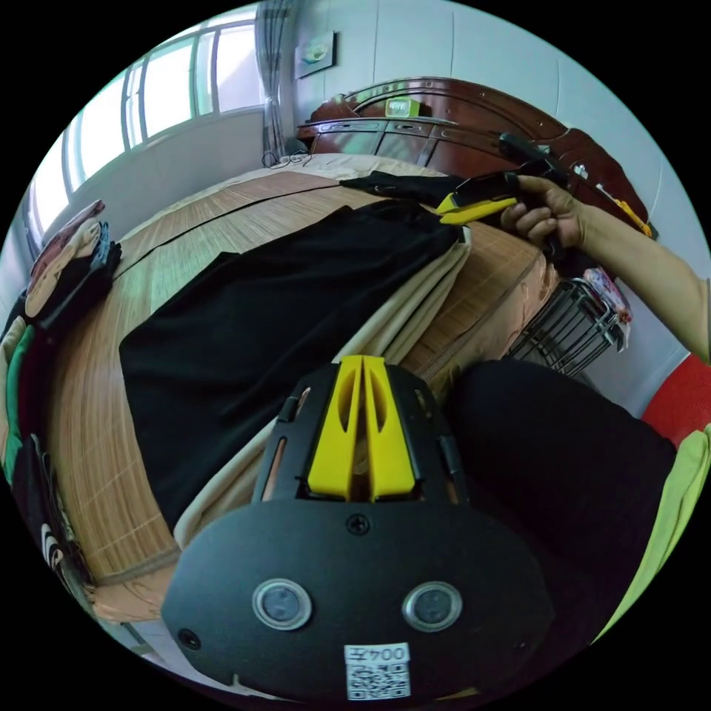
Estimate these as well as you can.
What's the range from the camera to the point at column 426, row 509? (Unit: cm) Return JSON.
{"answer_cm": 4.9}
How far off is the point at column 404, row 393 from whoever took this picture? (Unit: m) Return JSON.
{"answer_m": 0.095}
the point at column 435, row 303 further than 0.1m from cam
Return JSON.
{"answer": true}
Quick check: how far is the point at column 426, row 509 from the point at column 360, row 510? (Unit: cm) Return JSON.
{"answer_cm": 1.9}
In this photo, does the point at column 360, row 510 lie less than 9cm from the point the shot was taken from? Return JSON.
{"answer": true}
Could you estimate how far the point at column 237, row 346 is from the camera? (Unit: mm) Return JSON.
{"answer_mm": 209}
